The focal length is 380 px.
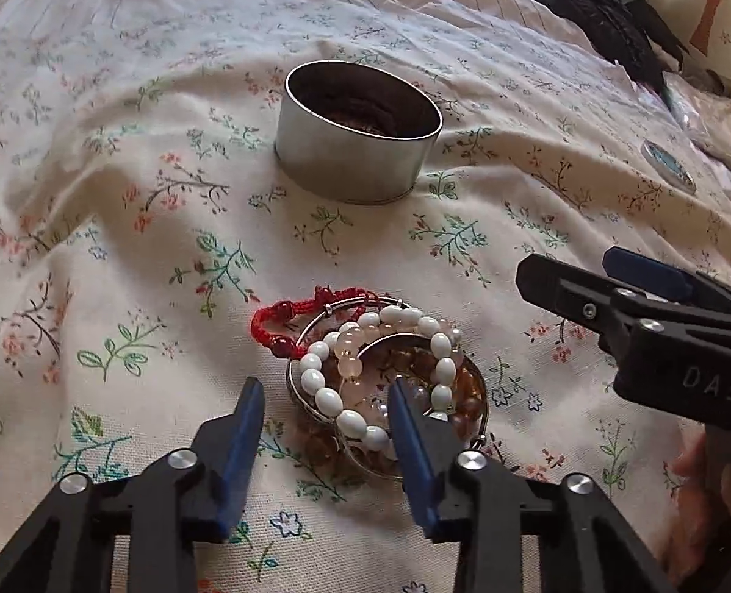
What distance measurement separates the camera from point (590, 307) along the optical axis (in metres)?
0.109

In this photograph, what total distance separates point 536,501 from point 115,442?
0.386 feet

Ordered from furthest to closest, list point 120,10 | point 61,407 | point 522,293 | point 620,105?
point 620,105 → point 120,10 → point 522,293 → point 61,407

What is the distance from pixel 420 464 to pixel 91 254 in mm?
160

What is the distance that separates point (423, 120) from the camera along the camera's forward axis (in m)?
0.231

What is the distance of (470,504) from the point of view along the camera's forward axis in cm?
7.0

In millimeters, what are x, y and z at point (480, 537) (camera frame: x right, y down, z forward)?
(22, 44, 57)

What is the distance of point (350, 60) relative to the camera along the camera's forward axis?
0.919ft

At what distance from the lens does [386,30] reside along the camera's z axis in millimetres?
374

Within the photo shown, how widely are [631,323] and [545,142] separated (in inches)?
8.98

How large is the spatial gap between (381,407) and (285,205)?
0.121 meters

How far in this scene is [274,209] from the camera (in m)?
0.191

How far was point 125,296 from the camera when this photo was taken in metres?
0.140

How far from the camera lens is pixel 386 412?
4.89 inches

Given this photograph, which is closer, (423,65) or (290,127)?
(290,127)

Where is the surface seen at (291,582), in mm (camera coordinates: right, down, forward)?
(-19, 85, 86)

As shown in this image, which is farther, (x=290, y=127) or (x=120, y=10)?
(x=120, y=10)

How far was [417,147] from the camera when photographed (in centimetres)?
19.7

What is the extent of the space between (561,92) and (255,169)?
38.6 cm

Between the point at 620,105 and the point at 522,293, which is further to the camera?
the point at 620,105

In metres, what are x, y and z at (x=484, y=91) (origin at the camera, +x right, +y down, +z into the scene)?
(0.113, -0.185, 0.295)

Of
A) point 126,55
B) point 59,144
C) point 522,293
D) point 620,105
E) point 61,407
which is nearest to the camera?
point 61,407

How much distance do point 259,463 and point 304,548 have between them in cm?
3.4
